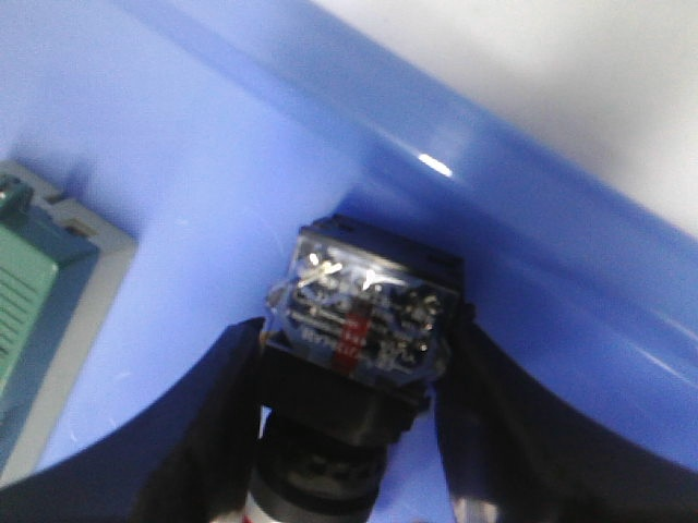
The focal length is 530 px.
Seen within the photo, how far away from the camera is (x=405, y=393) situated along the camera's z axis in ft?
0.339

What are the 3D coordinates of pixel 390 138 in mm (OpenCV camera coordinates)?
(8, -19, 102)

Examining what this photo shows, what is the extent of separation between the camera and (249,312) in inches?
5.59

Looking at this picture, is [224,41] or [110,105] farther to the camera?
[110,105]

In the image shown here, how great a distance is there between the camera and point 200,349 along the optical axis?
0.483 feet

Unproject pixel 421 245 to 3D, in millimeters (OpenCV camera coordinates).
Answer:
(16, 2, 123)

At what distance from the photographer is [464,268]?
0.125 metres

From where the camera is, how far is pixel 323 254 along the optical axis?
10.5 centimetres

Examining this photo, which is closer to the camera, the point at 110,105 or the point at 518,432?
the point at 518,432

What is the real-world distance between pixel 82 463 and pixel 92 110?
98mm

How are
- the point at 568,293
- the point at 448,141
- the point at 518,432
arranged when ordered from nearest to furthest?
1. the point at 518,432
2. the point at 448,141
3. the point at 568,293

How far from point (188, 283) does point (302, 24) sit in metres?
0.077

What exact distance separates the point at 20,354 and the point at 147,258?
0.119ft

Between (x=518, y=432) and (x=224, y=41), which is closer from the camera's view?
(x=518, y=432)

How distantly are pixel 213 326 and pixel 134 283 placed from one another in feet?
0.080

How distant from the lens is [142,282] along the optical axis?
0.146 m

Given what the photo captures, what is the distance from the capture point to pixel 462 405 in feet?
0.329

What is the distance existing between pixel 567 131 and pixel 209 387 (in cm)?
9.0

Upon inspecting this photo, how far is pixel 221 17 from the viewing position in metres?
0.102

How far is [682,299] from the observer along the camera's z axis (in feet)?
0.303

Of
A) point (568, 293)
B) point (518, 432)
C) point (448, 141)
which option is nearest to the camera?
point (518, 432)

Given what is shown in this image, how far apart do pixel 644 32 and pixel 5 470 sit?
0.194 metres

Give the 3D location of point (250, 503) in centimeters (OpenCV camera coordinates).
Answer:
(-2.0, 5.4, 11.0)
